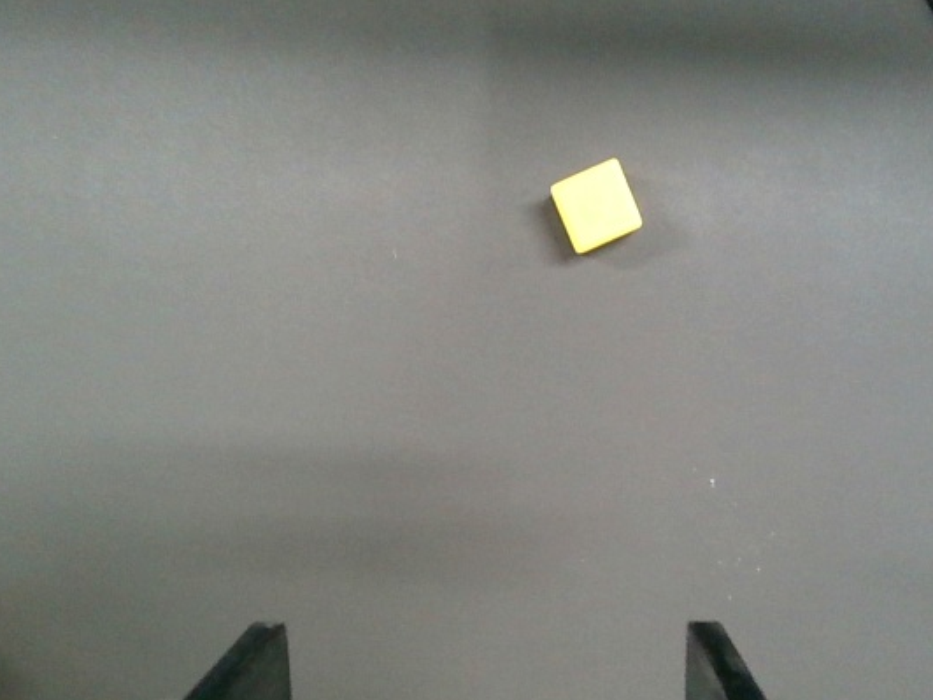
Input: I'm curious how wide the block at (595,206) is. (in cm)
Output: 5.3cm
